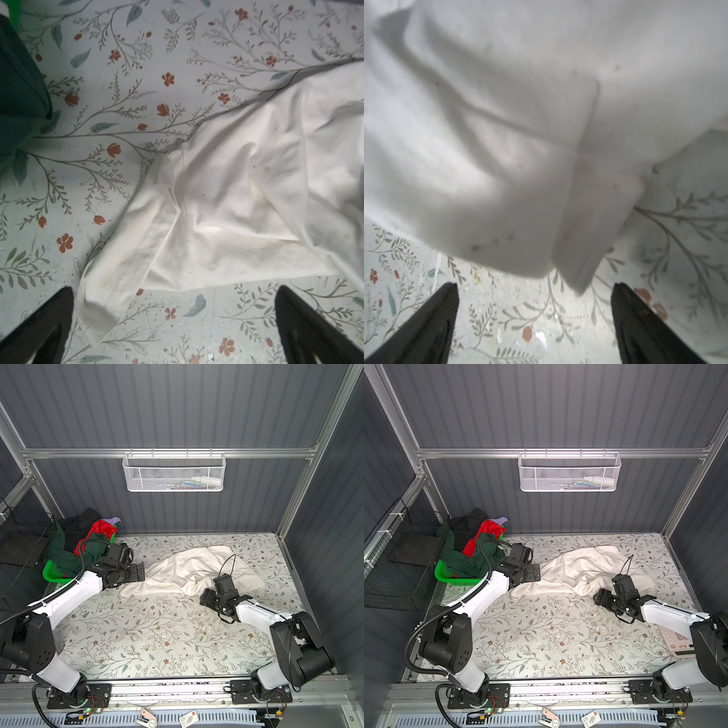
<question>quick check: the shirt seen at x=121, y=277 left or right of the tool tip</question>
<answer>left</answer>
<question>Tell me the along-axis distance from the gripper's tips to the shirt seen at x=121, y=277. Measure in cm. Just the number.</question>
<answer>8.2</answer>
